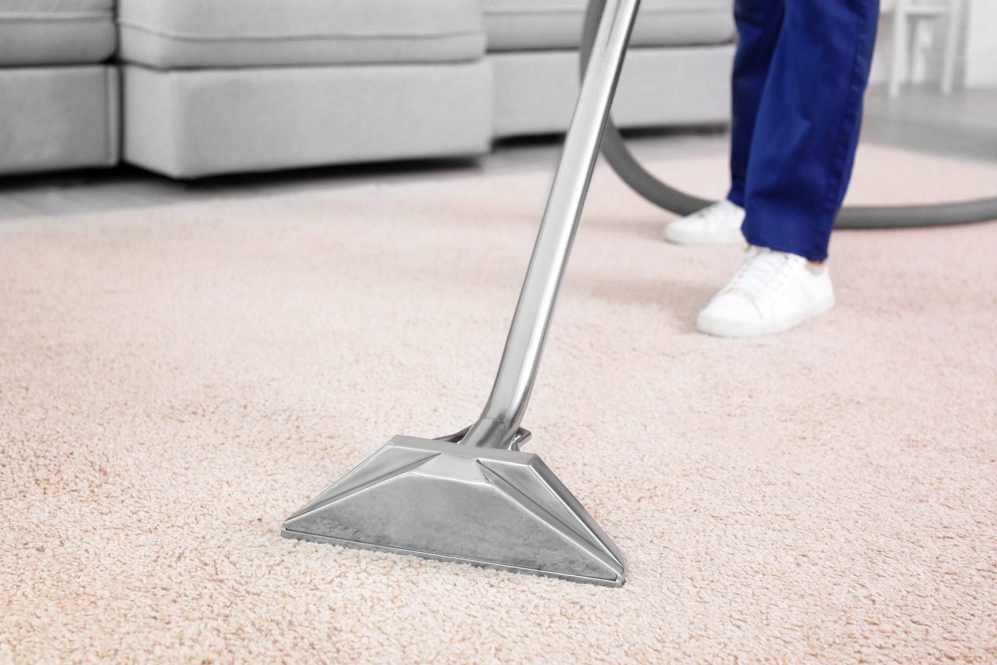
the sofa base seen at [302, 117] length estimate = 89 centimeters.
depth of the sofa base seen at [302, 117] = 374 centimeters.
